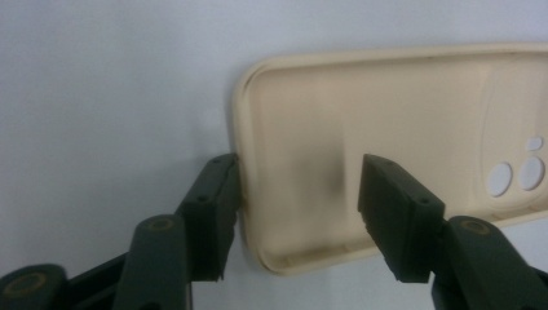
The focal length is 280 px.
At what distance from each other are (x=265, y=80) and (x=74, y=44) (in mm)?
61

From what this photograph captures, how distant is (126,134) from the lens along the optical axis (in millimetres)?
94

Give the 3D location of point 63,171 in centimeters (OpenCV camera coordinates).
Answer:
(-6.9, 0.5, 9.2)

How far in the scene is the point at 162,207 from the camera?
10.2 centimetres

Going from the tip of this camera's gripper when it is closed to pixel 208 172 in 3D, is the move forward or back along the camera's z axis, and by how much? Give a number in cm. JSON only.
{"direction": "back", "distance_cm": 3.3}

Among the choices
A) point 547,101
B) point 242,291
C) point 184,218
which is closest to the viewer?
point 184,218

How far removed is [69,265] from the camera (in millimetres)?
98

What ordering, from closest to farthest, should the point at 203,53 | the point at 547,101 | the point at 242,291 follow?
the point at 203,53 → the point at 242,291 → the point at 547,101

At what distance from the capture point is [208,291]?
0.11 m

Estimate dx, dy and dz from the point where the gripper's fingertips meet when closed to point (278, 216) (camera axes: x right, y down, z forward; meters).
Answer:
(-0.007, 0.018, 0.002)

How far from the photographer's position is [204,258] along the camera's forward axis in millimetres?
67

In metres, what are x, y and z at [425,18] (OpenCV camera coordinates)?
(0.062, -0.056, 0.114)

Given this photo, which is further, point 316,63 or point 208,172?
point 316,63

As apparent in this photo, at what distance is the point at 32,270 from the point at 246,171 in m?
0.07

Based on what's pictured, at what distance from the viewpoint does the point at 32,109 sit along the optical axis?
0.09 m

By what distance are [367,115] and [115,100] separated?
9.3cm

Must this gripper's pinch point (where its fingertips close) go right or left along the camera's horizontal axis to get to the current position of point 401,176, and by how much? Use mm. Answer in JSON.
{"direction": "right", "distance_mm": 27}

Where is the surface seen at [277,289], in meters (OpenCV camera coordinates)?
(0.002, 0.059, 0.121)

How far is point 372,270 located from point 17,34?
0.523ft

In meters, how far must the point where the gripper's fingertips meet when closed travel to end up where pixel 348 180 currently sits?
0.02

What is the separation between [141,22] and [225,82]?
0.104ft

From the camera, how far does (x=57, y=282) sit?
1.97 inches

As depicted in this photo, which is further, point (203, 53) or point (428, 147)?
point (428, 147)

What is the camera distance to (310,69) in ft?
0.34

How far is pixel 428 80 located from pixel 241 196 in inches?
3.62

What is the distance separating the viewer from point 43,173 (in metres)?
0.09

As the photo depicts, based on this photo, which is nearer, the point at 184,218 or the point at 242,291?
the point at 184,218
